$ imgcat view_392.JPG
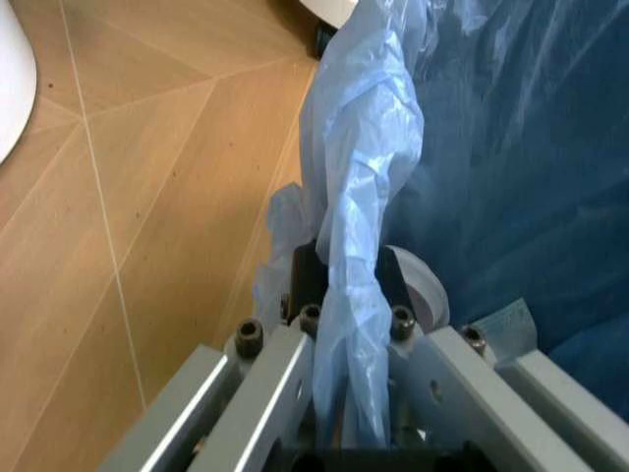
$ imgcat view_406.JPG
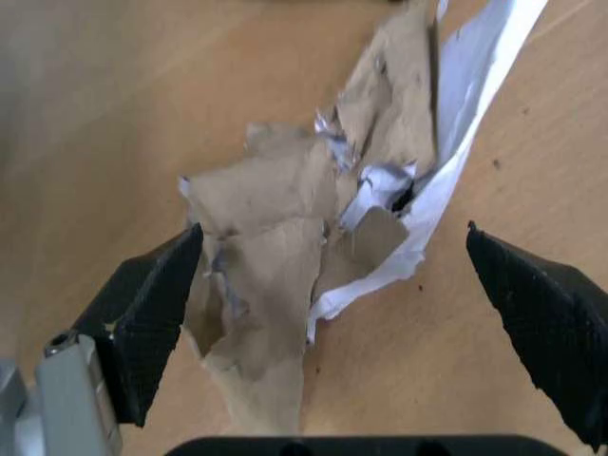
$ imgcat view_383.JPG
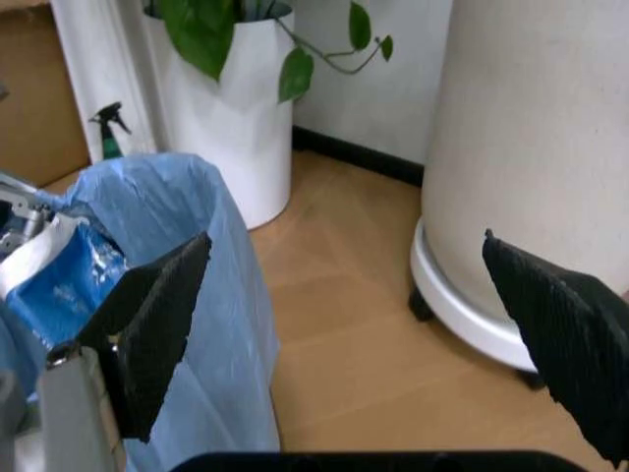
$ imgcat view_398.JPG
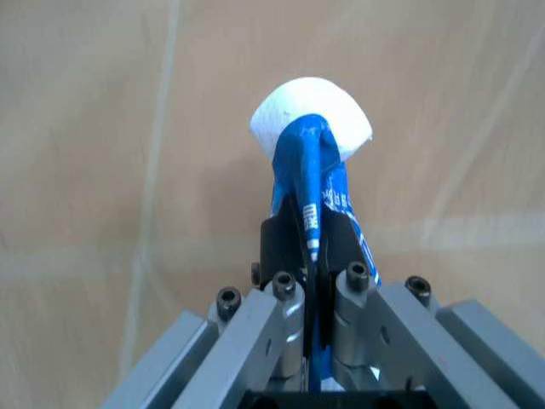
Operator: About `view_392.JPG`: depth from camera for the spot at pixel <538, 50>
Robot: 0.164 m
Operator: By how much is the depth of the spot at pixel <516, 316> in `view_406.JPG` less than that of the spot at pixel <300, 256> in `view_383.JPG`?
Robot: 0.741 m
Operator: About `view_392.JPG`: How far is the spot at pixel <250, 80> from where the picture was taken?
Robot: 0.540 m
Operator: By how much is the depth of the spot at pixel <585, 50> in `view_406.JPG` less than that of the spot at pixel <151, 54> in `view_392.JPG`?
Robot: 0.296 m
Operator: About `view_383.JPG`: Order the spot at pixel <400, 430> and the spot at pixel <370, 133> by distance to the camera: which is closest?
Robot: the spot at pixel <400, 430>
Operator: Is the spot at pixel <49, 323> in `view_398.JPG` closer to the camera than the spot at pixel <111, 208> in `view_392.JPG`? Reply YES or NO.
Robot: YES
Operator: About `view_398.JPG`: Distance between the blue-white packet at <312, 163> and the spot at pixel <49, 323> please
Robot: 0.200 m
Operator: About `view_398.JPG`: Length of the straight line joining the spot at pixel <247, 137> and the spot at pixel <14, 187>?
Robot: 0.198 m
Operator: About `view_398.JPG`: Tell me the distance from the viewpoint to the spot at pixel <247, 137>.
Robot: 0.215 m
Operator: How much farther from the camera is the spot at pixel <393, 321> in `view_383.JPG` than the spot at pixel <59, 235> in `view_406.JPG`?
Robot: 0.437 m
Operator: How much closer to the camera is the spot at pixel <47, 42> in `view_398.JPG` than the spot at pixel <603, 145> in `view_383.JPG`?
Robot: 0.086 m
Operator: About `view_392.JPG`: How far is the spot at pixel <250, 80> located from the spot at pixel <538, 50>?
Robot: 0.455 m
